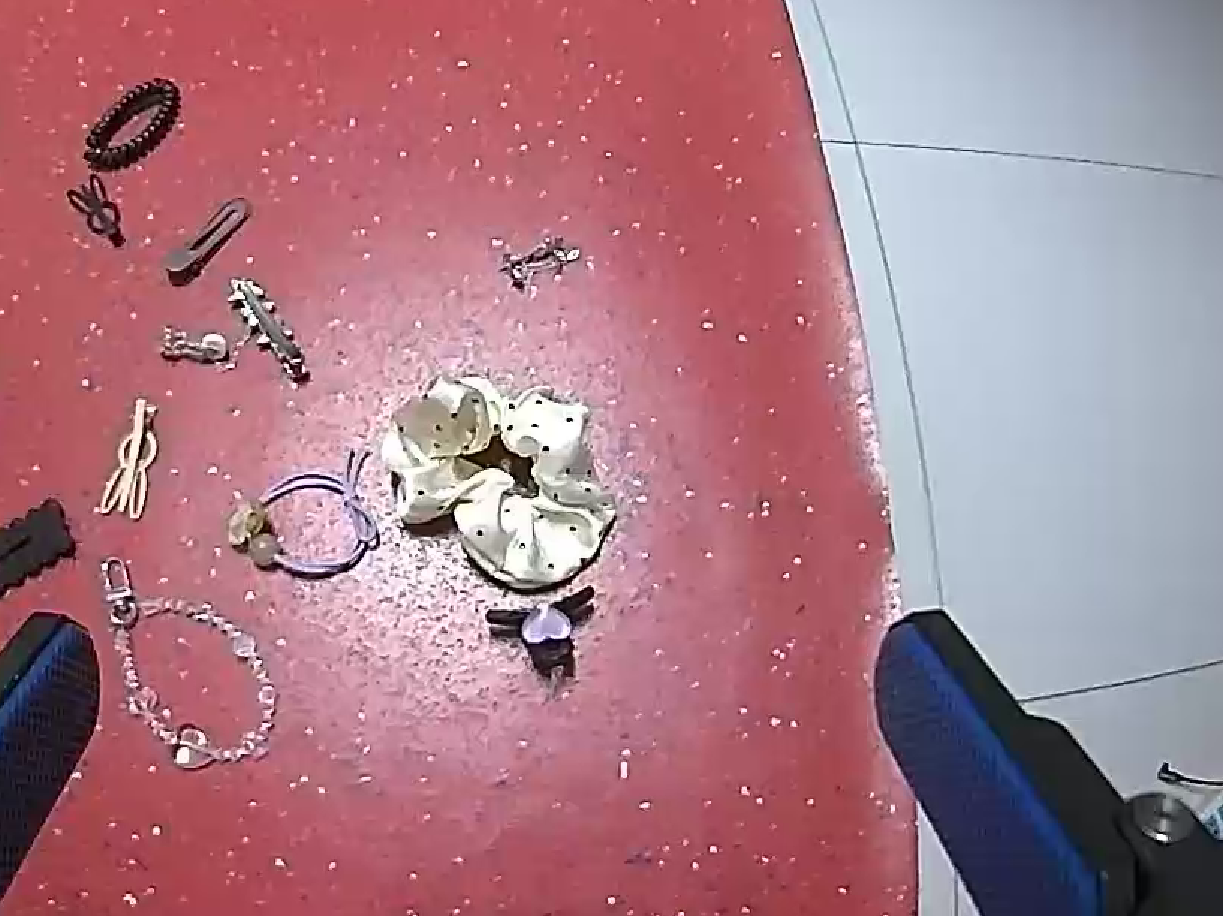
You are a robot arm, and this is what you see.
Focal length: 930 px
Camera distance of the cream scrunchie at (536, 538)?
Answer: 14 in
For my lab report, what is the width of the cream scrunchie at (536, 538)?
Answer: 3 in
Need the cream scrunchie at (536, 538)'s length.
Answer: 4 in
